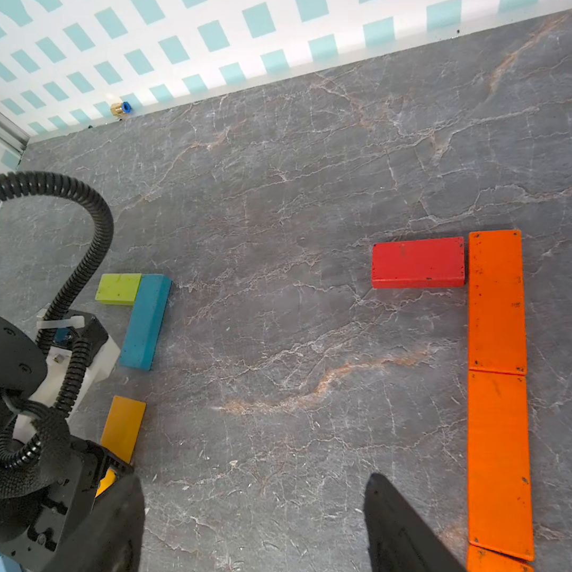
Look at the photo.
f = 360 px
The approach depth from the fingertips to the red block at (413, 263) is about 17.8 centimetres.
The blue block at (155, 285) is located 28.9 centimetres from the end effector's fingertips.
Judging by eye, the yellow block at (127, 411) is 33.6 centimetres from the camera.
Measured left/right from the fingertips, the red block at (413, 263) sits 11.2 centimetres to the right.
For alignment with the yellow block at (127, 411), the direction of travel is left.
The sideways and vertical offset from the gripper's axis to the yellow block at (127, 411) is 12.3 centimetres to the left and 14.8 centimetres down.
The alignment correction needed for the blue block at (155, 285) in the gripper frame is 10.3 centimetres to the left and 5.9 centimetres down.
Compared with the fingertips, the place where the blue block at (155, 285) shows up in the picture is higher.
